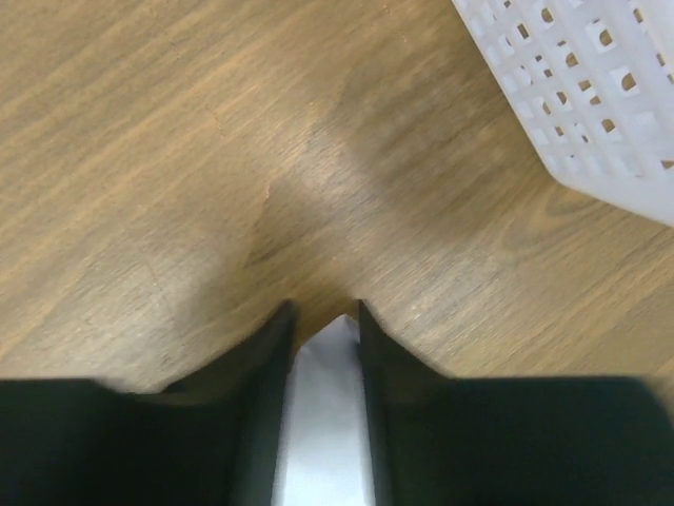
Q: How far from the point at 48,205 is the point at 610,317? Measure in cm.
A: It's about 22.0 cm.
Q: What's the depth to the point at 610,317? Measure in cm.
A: It's roughly 17.3 cm from the lens.
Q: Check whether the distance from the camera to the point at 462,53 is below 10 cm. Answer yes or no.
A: no
